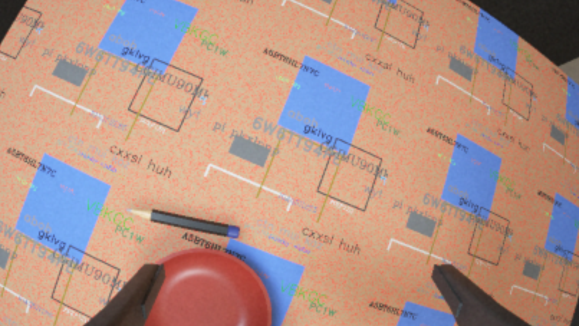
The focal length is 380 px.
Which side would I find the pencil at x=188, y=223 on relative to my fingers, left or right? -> left
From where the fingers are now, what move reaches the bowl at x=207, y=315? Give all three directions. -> left: 6.2 cm, down: 12.9 cm and forward: 13.1 cm
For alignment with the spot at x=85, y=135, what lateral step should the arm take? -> left: 16.5 cm
